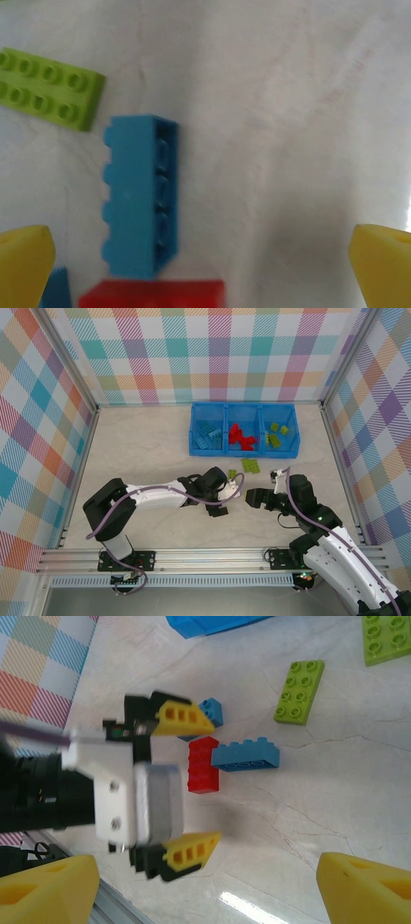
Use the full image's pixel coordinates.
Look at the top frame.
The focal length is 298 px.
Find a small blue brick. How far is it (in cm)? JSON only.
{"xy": [56, 291], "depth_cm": 14.6}
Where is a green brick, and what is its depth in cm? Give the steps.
Position in the image: (44, 88)
Edges: (35, 117), (53, 60)
Size in pixels = sqrt((53 - 35)^2 + (117 - 60)^2) = 60 px
Physical size: about 3.1 cm
Depth = focal length * physical size / size in pixels = 298 * 3.1 / 60 = 15.4 cm
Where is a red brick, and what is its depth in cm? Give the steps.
Position in the image: (152, 295)
Edges: (83, 294), (224, 294)
Size in pixels = 224 - 83 = 141 px
Physical size: about 6.4 cm
Depth = focal length * physical size / size in pixels = 298 * 6.4 / 141 = 13.5 cm
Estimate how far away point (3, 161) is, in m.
0.169
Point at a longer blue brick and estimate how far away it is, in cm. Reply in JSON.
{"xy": [143, 195], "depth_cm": 11.5}
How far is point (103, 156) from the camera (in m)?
0.154
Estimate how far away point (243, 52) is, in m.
0.141
